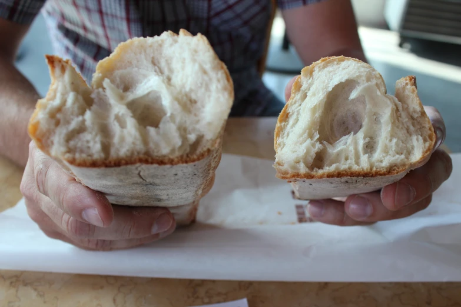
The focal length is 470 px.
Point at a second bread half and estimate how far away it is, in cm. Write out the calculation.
Location: (350, 130)
Opposite edges: (274, 146), (426, 115)
Span in pixels = √((426 - 274)² + (146 - 115)²) = 155 px
Actual span ≈ 9.0 cm
Depth = focal length × actual span / span in pixels = 470 × 9.0 / 155 = 27.3 cm
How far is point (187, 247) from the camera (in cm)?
37.0
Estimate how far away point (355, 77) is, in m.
0.272
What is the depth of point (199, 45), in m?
0.244
